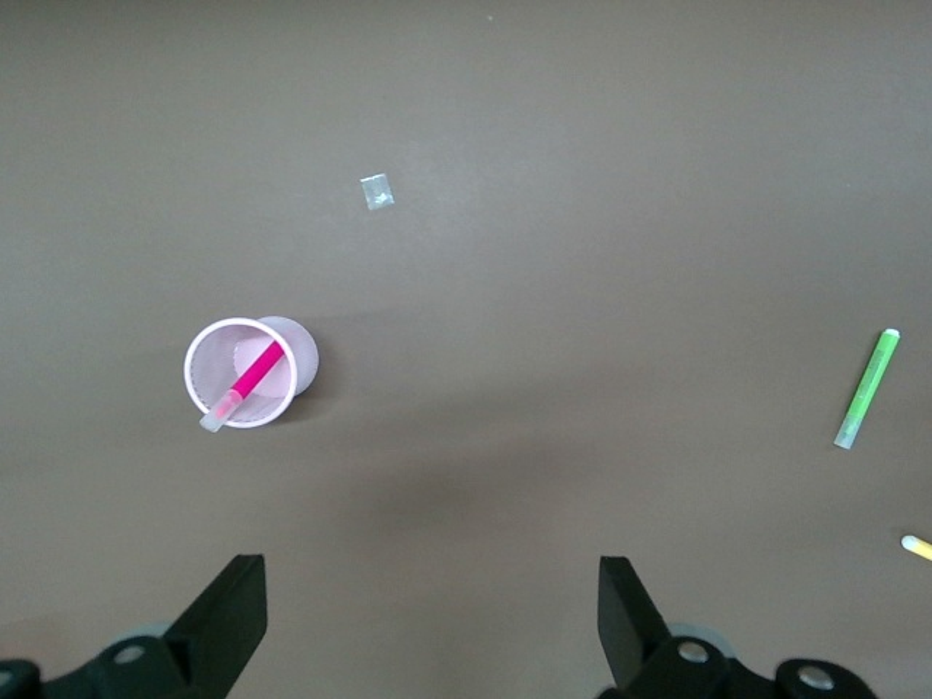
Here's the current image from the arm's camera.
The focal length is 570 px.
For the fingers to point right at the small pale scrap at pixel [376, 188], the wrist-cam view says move up.
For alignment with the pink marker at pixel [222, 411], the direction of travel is left.
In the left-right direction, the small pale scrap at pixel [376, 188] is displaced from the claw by 79 mm to the left.
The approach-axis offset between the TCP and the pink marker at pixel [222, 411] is 290 mm.
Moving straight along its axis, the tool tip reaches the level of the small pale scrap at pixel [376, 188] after 382 mm.
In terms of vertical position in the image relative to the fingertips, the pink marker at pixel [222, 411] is further up.
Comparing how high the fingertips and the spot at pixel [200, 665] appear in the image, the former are higher.
